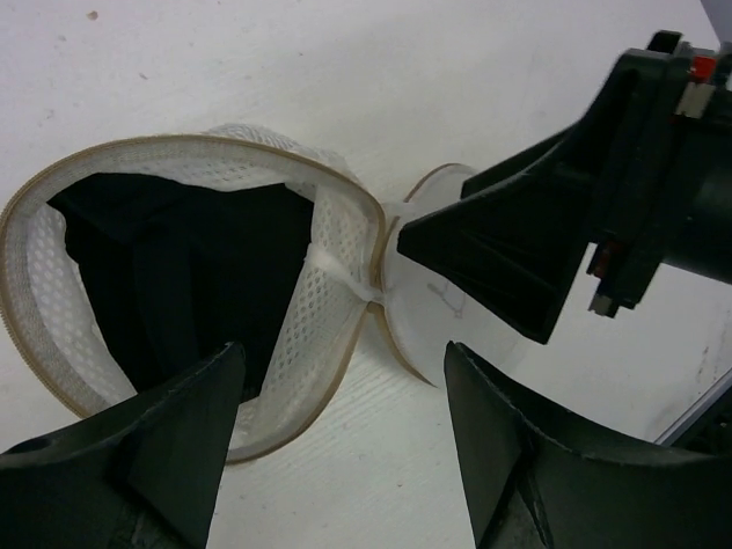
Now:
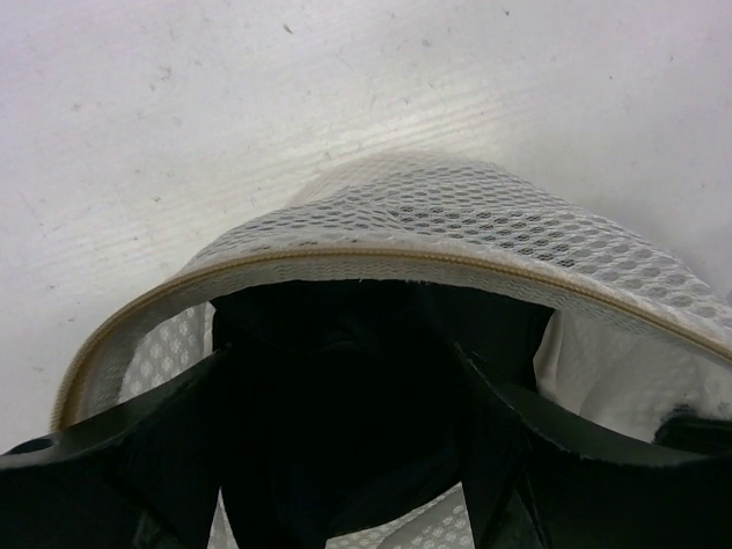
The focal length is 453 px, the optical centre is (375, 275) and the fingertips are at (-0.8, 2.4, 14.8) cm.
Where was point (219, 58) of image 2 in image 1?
[90, 100]
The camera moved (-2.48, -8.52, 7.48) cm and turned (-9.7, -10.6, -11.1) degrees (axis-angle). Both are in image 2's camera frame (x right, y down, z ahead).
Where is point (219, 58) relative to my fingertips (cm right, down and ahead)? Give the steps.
Match in image 1: (90, 100)
Lens distortion: small
Corrected for the turn = (90, 100) rotated by (9.7, 10.6, 11.1) degrees = (221, -20)
Shift in y = -20 - 58 = -78 px
Pixels from centre = -20 - 275 = -295 px
Depth = (focal length * move down - pixels from centre * move ahead) / shift = (453 * (-8.52) - (-295) * 7.48) / (-78) = (-3859.56 - (-2206.6)) / (-78) = -1652.96 / (-78) = 21.2 cm
Right of the camera ≈ -7.4 cm
Down from the camera ≈ -10.3 cm
Offset = (right, down, depth) - fingertips = (-7.4, -10.3, 21.2) - (-0.8, 2.4, 14.8) = (-6.6, -12.7, 6.4) cm
Is that point where the fingertips would close? no
